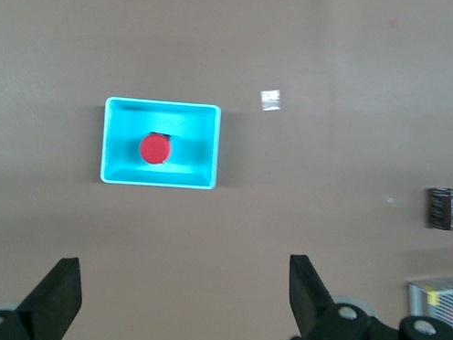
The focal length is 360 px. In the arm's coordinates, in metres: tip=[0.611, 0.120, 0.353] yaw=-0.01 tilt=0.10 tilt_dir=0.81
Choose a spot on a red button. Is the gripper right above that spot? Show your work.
Red button: at (154, 149)
Going straight down, the gripper lands at: (187, 168)
Gap right in the picture ≈ -0.039 m
Gap up in the picture ≈ 0.035 m
Picture right, in the arm's axes = (cos(yaw), sin(yaw)) = (cos(-0.01), sin(-0.01)) = (1.000, -0.010)
Picture up, in the arm's axes = (-sin(yaw), cos(yaw)) = (0.010, 1.000)
Move = gap right * picture right + gap up * picture up = -0.039 * (1.000, -0.010) + 0.035 * (0.010, 1.000) = (-0.039, 0.035) m
New position = tip + move = (0.611, 0.120) + (-0.039, 0.035) = (0.572, 0.155) m
Distance to move = sqrt((-0.039)^2 + 0.035^2) = 0.052 m
Lined up (within 0.02 m)? 0.052 >= 0.02, so no
